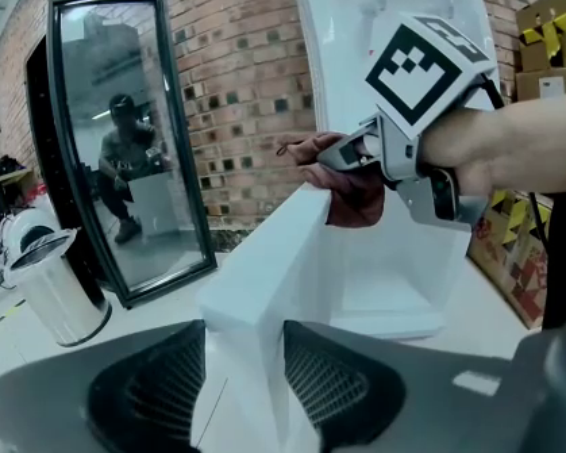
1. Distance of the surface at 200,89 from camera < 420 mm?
nope
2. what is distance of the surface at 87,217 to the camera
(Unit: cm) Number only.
39.7
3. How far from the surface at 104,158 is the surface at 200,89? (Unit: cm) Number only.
42.8
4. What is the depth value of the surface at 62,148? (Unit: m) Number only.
0.314
